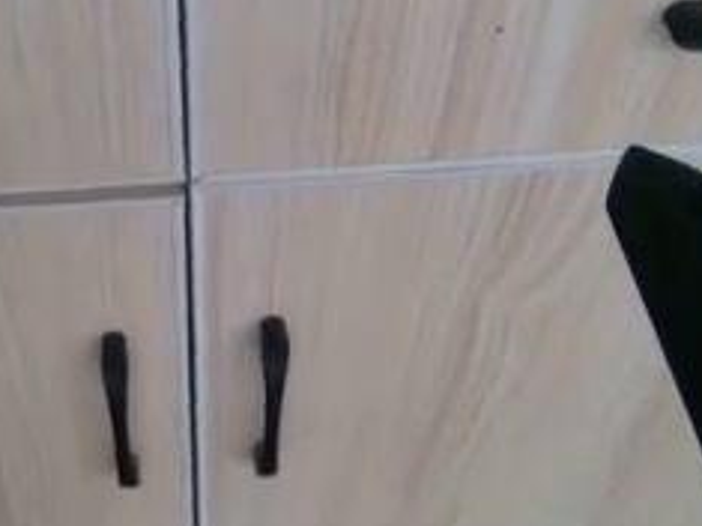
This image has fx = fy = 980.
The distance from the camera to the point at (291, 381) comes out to 20.4 inches.
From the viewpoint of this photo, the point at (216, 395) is 20.2 inches away.
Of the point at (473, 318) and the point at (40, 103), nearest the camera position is the point at (40, 103).
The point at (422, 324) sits 19.9 inches from the camera.
